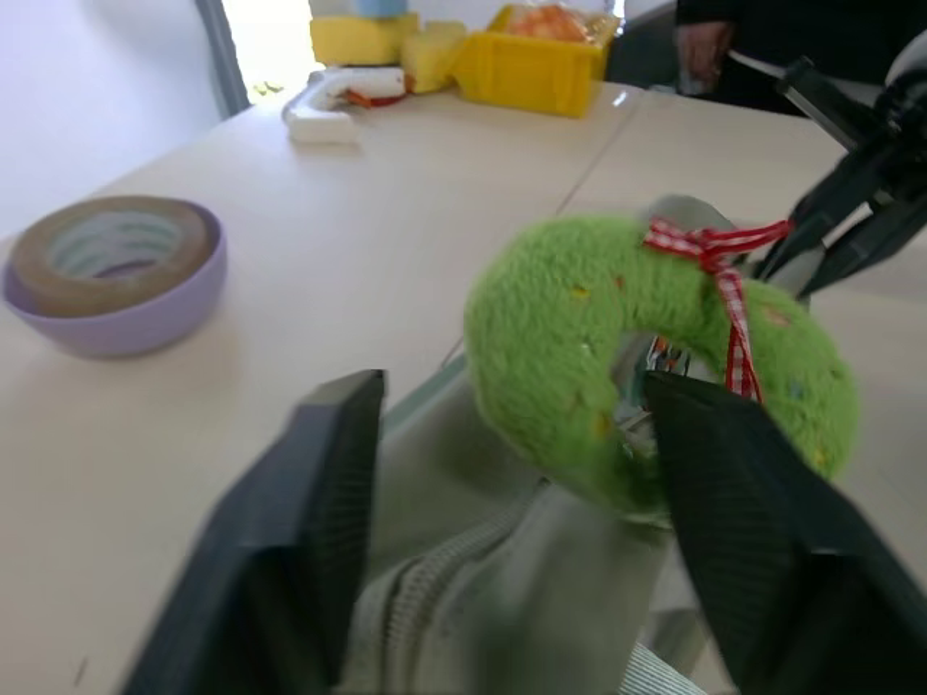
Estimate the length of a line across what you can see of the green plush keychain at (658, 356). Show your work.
True size ≈ 6.5 cm
Opposite edges: (478, 399), (813, 320)
Size in the image = √((813 - 478)² + (399 - 320)²) = 344 px
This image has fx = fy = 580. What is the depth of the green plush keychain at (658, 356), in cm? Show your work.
Distance from the camera = focal length × true size / size in the image = 580 × 6.5 / 344 = 11.0 cm
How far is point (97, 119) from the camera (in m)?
0.753
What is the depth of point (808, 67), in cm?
25.4
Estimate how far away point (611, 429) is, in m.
0.100
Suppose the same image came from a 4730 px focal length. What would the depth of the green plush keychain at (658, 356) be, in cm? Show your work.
Distance from the camera = focal length × true size / size in the image = 4730 × 6.5 / 344 = 89.4 cm
